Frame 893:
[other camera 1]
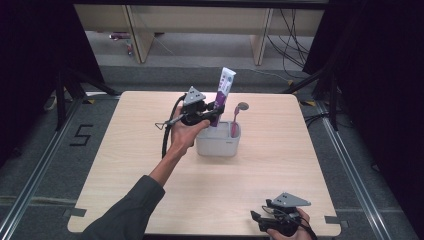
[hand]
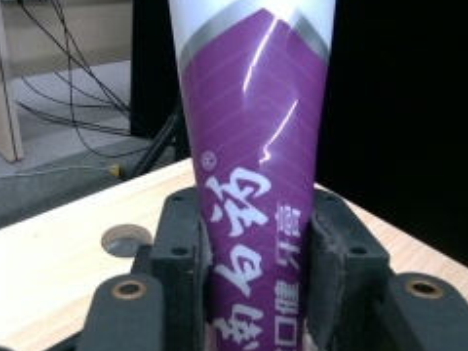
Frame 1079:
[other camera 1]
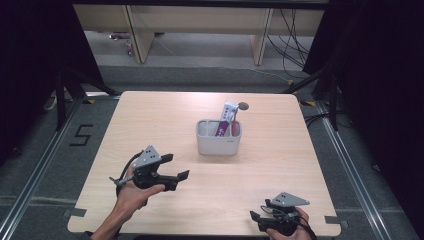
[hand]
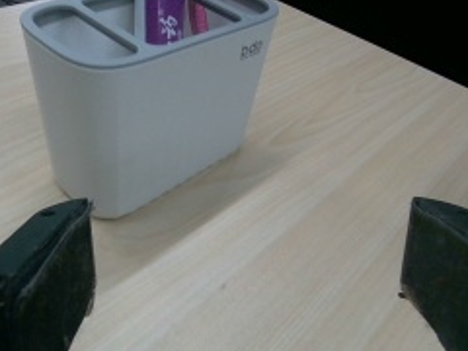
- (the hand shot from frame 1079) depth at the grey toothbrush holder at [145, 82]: 0.7 ft.
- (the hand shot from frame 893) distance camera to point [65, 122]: 6.4 ft.
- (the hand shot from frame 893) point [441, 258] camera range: 1.5 ft.
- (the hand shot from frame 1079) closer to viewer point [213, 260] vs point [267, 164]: Point [213, 260].
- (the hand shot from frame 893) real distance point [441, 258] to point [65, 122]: 6.0 ft.
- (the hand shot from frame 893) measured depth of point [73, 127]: 6.3 ft.
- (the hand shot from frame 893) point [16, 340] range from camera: 1.0 ft.
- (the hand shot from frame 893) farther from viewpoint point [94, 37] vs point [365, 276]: Point [94, 37].
